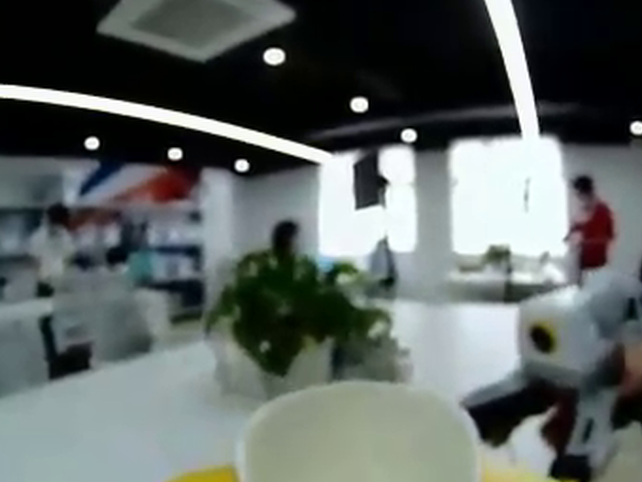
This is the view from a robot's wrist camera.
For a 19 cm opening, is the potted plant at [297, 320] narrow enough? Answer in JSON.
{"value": false}

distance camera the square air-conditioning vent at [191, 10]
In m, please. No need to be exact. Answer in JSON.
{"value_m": 1.73}

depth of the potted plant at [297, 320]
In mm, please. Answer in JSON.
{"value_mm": 774}

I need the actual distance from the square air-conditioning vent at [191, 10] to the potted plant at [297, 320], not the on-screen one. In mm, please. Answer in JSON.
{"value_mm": 2068}

